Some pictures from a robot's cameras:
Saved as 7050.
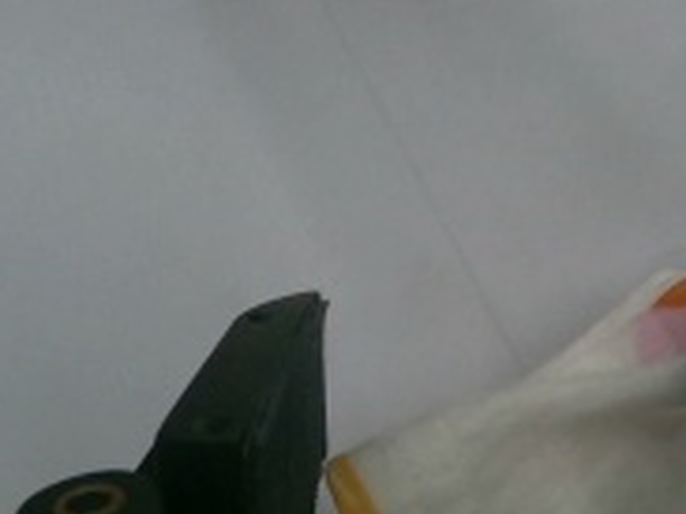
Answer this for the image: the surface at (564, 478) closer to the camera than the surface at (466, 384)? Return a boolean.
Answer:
true
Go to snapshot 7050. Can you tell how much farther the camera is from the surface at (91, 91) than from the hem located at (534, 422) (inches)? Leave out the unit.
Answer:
2.6
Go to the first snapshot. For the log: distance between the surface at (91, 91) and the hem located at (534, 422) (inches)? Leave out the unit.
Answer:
4.6
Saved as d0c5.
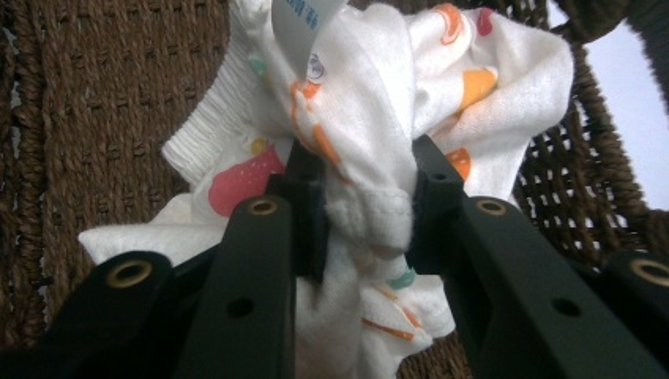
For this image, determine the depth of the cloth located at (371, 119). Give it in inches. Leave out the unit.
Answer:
3.2
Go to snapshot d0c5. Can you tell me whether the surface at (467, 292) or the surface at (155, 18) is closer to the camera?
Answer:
surface at (467, 292)
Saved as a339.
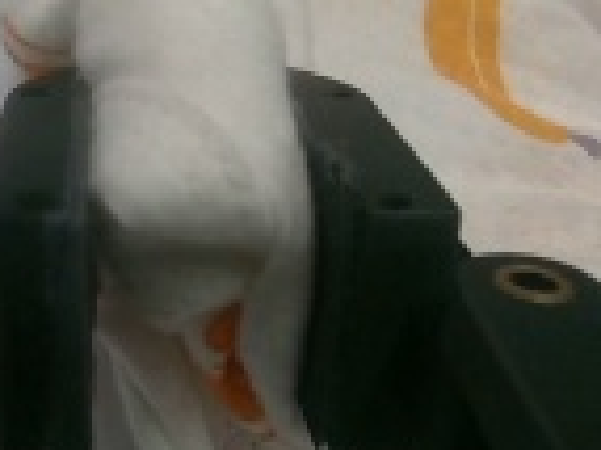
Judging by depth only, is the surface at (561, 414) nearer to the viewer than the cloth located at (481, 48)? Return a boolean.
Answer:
true
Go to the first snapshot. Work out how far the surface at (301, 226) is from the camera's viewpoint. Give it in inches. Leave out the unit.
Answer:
6.0
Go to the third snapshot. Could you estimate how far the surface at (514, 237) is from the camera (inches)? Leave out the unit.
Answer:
4.8
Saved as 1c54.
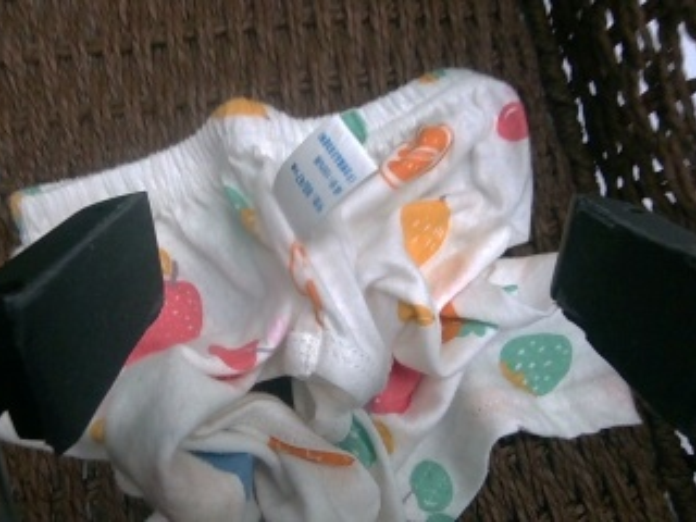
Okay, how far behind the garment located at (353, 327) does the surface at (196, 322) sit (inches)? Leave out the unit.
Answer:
1.1
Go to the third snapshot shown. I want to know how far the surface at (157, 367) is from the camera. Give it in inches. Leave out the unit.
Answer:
3.7
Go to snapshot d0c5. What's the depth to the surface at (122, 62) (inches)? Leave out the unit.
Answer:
6.8
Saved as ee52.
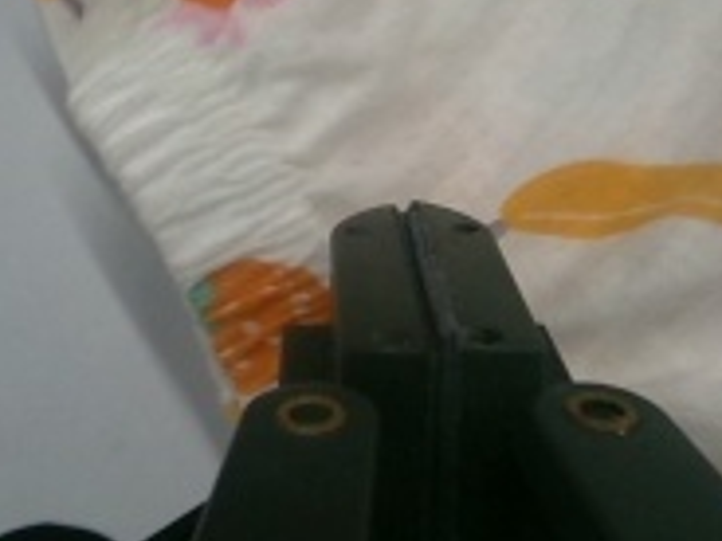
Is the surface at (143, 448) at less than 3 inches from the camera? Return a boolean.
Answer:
false
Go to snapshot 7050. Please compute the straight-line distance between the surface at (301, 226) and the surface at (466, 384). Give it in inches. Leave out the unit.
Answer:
1.7
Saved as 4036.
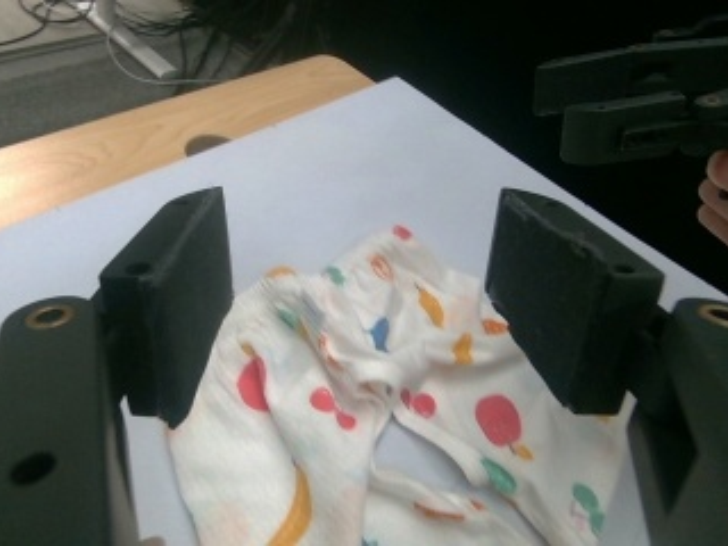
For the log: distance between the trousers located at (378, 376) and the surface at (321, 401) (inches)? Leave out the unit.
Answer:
1.6
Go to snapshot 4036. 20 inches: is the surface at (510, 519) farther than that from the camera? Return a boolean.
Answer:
false
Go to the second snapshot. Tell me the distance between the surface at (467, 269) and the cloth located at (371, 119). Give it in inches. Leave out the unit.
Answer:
1.6
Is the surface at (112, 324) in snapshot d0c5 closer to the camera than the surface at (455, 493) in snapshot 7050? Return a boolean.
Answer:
true
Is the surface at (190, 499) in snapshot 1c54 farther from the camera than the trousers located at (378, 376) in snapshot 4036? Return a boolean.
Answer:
false
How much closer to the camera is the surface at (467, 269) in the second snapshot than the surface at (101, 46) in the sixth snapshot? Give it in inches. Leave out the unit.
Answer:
59.3
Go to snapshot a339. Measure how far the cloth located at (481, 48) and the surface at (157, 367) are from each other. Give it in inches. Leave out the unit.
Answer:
2.7
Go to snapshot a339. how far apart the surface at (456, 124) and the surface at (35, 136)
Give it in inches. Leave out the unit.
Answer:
2.5
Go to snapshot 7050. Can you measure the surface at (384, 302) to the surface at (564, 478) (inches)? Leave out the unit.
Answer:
1.9
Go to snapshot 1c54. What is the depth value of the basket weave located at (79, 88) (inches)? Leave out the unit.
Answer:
6.6
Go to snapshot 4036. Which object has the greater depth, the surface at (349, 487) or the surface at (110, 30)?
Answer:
surface at (110, 30)
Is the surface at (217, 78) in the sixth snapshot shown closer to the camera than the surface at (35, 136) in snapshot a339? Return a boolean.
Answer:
false
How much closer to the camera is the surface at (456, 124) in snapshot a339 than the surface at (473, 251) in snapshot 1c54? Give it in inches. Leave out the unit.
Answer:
1.3
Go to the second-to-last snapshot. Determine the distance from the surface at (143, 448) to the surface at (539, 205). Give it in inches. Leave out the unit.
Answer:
2.8
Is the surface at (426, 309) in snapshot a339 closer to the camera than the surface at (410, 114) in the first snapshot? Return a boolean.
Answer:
true
